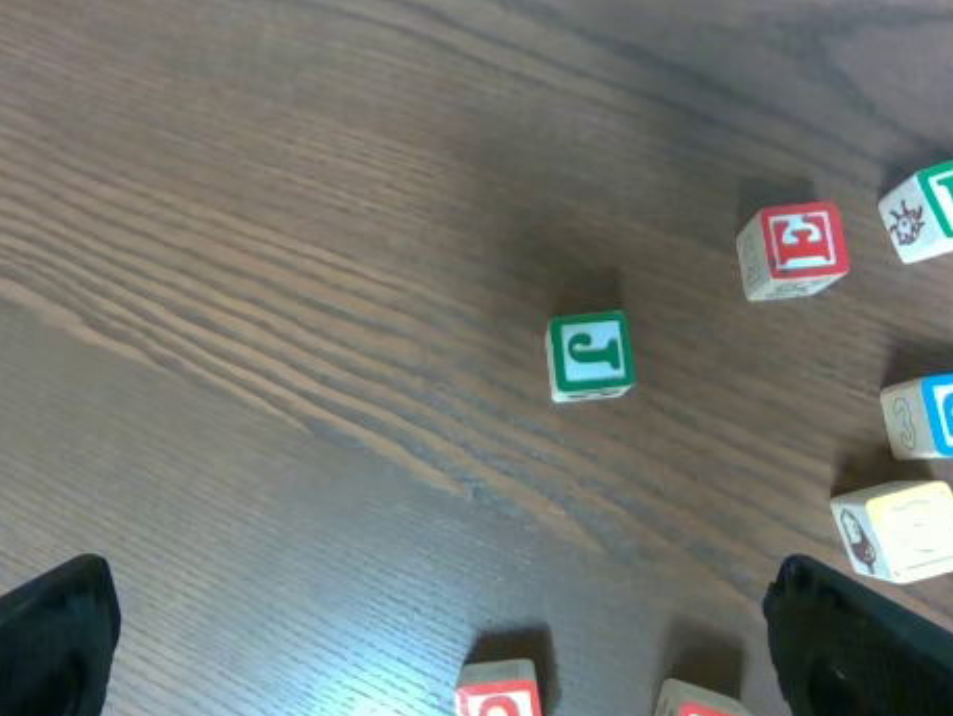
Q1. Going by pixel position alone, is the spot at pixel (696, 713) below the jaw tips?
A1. yes

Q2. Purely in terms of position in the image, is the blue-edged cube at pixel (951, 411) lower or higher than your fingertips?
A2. higher

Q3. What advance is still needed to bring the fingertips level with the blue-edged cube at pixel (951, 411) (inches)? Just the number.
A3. 5.6

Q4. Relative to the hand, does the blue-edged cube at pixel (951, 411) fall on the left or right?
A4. right

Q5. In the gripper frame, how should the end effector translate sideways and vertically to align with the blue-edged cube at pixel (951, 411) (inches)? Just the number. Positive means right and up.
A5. 7.5, -2.1

